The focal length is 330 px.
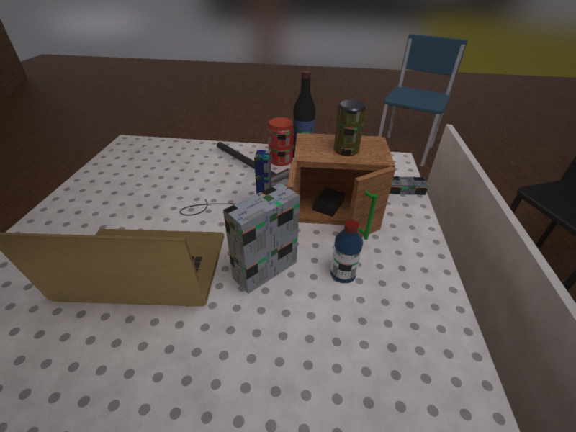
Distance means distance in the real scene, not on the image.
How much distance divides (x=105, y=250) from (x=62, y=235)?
0.07m

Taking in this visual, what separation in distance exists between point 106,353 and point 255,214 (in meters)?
0.39

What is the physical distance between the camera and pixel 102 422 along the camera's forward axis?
1.728 feet

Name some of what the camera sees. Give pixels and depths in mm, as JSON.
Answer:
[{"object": "can", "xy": [349, 127], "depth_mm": 773}, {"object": "bottle", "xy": [304, 109], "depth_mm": 1082}, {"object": "box", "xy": [263, 235], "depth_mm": 660}]

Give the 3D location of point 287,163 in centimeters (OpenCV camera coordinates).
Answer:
(-0.1, -18.7, 116.3)

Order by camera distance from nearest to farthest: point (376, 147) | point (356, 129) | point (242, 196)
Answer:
point (356, 129) → point (376, 147) → point (242, 196)

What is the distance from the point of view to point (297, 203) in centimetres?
68.6

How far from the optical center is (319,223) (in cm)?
92.1

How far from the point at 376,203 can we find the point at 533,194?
1.16 m

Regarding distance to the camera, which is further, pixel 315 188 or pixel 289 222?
pixel 315 188

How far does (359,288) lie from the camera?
0.74m

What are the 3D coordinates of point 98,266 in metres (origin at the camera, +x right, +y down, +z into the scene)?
(-0.352, 0.093, 0.605)

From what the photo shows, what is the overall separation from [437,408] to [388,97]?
2.40m

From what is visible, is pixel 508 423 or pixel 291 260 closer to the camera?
pixel 508 423

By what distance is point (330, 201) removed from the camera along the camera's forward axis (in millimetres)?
925

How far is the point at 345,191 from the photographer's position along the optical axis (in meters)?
1.02

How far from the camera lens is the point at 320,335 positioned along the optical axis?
0.65 m

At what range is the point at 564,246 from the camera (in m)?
1.92
